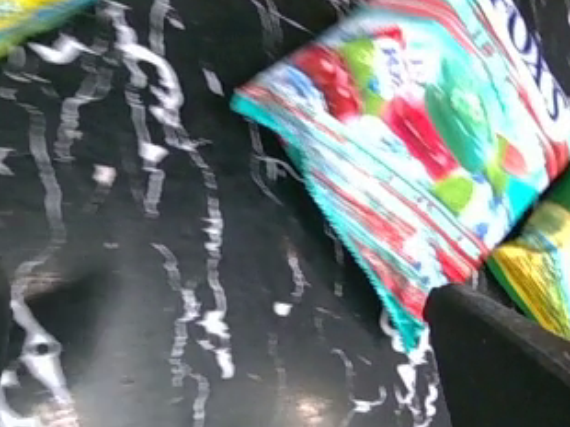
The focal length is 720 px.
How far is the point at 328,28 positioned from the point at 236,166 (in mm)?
79

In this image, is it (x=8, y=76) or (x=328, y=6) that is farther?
(x=328, y=6)

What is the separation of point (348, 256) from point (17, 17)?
0.17 meters

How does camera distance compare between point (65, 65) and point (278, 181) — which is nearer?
point (65, 65)

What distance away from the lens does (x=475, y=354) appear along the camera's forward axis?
0.418ft

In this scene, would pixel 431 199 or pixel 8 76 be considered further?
pixel 431 199

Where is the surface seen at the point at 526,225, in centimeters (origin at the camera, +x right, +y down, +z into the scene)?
(11.7, 0.6, 35.6)

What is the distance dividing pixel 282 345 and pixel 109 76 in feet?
0.41

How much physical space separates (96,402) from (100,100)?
0.359 ft

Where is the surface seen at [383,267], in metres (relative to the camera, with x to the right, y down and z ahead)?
(0.040, 0.022, 0.297)

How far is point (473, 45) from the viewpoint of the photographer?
313 millimetres

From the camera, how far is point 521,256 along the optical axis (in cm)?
33.6

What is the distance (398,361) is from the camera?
32.1 centimetres

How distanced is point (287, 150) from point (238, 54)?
0.04 metres

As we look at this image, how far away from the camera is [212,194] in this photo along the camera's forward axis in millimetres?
281

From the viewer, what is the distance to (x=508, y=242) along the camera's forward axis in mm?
352

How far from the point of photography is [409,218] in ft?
0.98

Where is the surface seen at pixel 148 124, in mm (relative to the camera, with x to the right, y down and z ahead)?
(-52, -34, 270)

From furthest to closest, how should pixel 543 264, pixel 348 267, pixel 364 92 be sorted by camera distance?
pixel 543 264 → pixel 348 267 → pixel 364 92

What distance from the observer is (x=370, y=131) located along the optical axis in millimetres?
290

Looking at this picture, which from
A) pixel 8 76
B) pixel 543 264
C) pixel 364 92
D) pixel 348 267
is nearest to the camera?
pixel 8 76

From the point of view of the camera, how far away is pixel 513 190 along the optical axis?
33.8 centimetres
